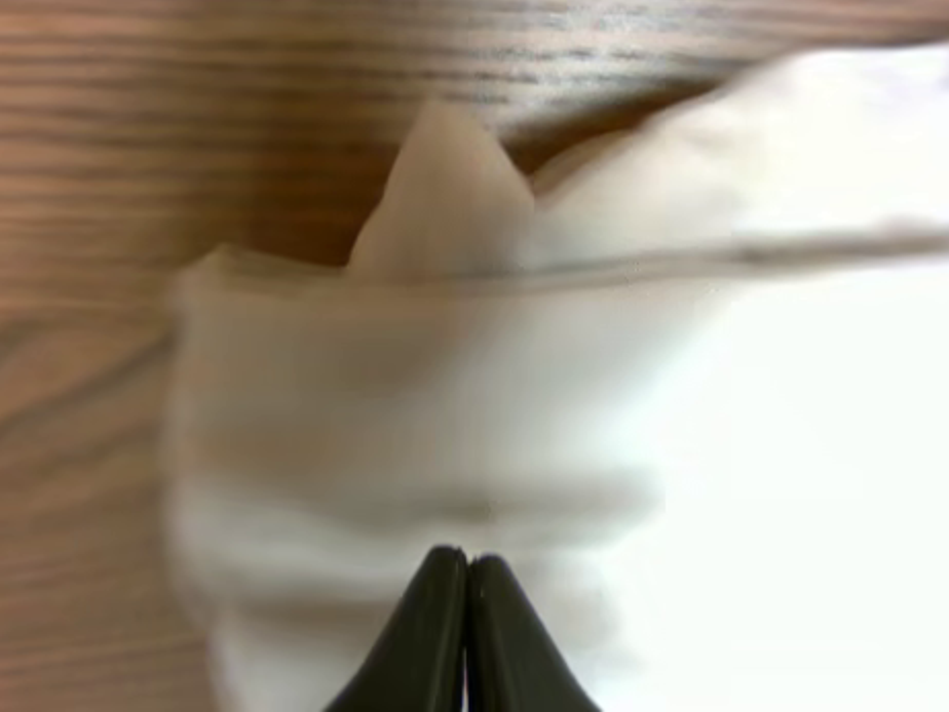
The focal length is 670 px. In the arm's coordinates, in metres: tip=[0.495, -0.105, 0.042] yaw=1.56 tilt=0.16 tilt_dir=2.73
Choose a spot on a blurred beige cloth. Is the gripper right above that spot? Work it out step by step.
Blurred beige cloth: pixel (426, 384)
Where the gripper would land: (453, 450)
Gap right in the image ≈ -0.005 m
Gap up in the image ≈ 0.014 m
Image right, in the arm's axes = (cos(yaw), sin(yaw)) = (cos(1.56), sin(1.56)) = (0.011, 1.000)
Image up, in the arm's axes = (-sin(yaw), cos(yaw)) = (-1.000, 0.011)
Move = gap right · image right + gap up · image up = -0.005 · (0.011, 1.000) + 0.014 · (-1.000, 0.011) = (-0.014, -0.005) m
Target = tip + move = (0.495, -0.105) + (-0.014, -0.005) = (0.481, -0.110) m
Distance to move = √((-0.014)² + (-0.005)²) = 0.015 m
Lined up (within 0.02 m)? 0.015 < 0.02, so yes
